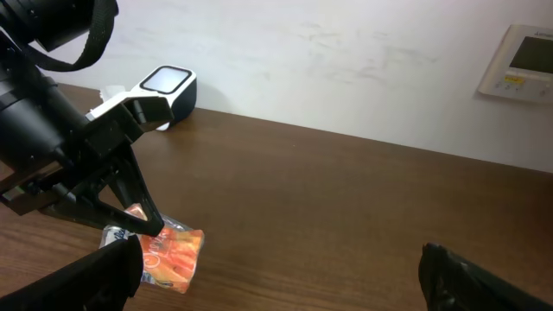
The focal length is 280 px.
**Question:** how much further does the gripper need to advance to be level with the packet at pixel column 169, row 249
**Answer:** That'd be 11.7 cm.

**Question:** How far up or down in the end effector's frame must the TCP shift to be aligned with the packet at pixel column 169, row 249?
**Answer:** Move the gripper 10.7 cm down.

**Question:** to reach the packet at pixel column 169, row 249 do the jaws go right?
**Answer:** No.

